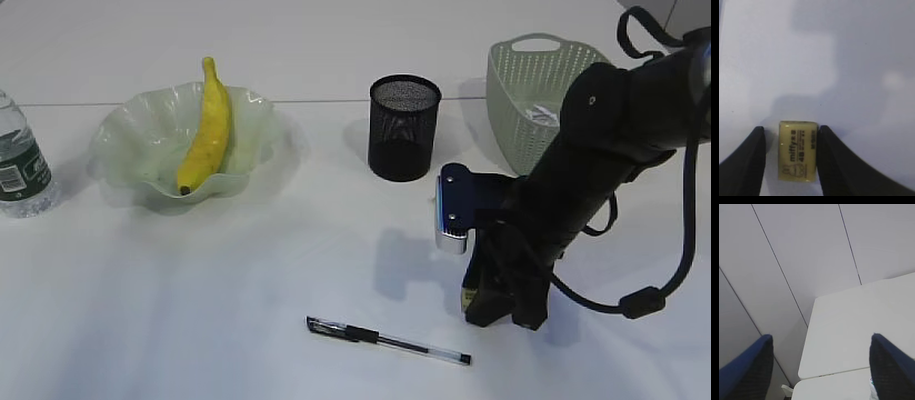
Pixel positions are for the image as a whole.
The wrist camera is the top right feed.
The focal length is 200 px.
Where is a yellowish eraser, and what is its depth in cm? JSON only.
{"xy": [797, 151], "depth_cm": 11.3}
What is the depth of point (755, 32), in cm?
12.3
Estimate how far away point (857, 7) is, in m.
0.12
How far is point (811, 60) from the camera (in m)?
0.12
